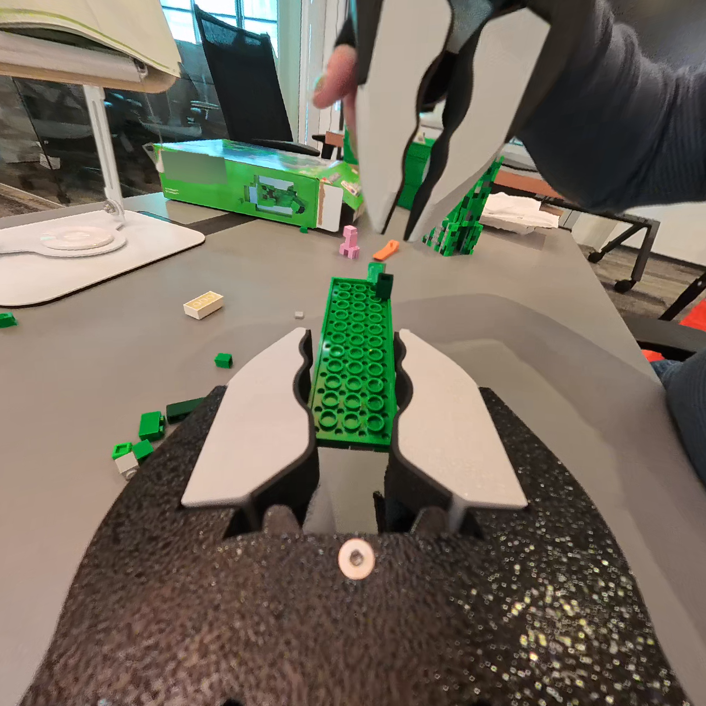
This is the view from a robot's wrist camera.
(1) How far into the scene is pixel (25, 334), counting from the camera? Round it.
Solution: 0.22 metres
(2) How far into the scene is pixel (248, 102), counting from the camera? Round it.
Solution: 1.15 metres
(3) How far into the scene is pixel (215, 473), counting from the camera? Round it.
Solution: 0.07 metres
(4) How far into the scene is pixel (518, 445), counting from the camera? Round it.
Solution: 0.07 metres
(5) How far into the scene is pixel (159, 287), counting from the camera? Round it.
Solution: 0.30 metres
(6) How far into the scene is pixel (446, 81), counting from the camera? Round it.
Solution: 0.15 metres
